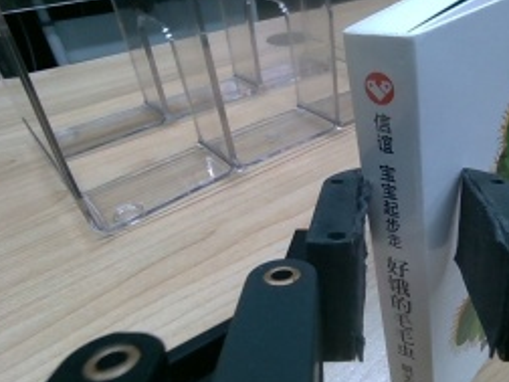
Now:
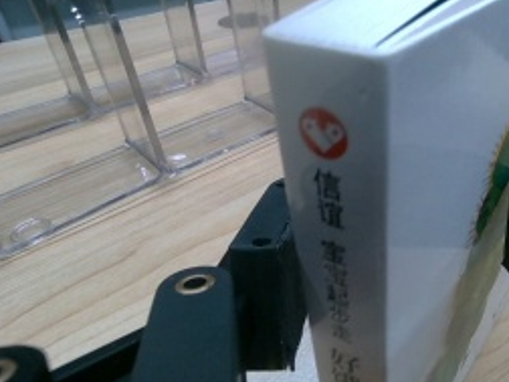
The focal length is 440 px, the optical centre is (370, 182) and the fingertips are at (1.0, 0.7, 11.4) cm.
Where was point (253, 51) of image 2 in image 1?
[302, 65]
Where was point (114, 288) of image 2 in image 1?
[200, 259]
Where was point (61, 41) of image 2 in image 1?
[145, 56]
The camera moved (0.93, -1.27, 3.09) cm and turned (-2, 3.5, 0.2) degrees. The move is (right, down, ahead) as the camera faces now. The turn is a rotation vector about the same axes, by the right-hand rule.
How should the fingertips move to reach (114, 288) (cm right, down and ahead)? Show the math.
Match in image 1: (200, 259)
Lens distortion: small
Corrected for the turn = (200, 259) rotated by (2, -3.5, -0.2) degrees = (170, 246)
Disparity in x = 170 − 114 = 56 px
Pixels from centre = 170 − 370 = -200 px
Depth = (focal length × move right − pixels from centre × move ahead) ÷ disparity = (440 × 0.93 − (-200) × 3.09) ÷ 56 = (409.2 − (-618)) ÷ 56 = 1027.2 ÷ 56 = 18.3 cm
Right of the camera = (x − centre x) × depth ÷ focal length = (114 − 370) × 18.3 ÷ 440 = -10.6 cm
Down from the camera = (y − centre y) × depth ÷ focal length = (288 − 182) × 18.3 ÷ 440 = 4.4 cm
From the fingertips = (right, down, depth) − fingertips = (-10.6, 4.4, 18.3) − (1.0, 0.7, 11.4) = (-11.6, 3.7, 6.9) cm
Would the fingertips close on that exact spot? no
